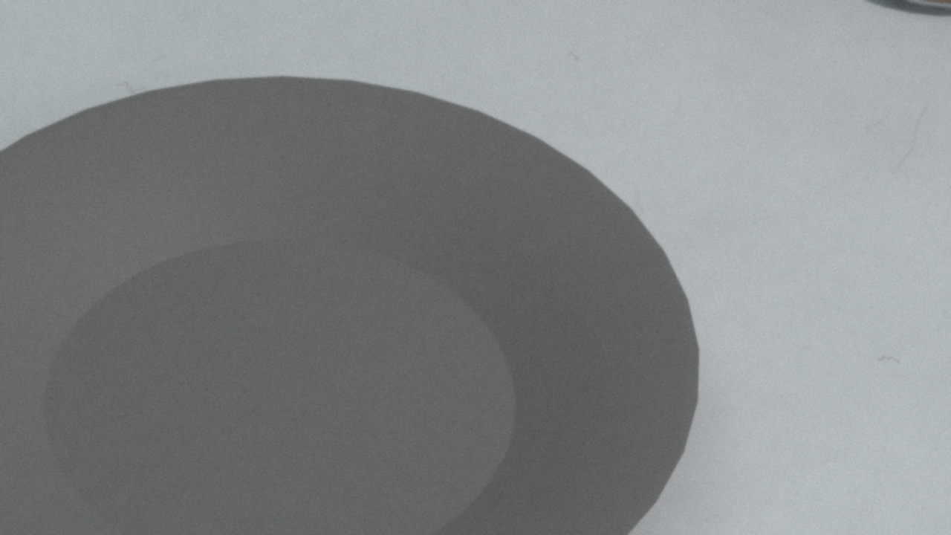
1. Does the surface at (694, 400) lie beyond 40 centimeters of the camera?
yes
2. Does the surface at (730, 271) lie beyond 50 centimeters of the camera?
yes
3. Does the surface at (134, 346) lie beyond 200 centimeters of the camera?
no
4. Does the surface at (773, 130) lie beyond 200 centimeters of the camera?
no
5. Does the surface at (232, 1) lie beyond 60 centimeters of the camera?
yes
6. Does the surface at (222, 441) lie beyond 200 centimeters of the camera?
no
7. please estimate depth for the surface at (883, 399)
88.7 centimeters
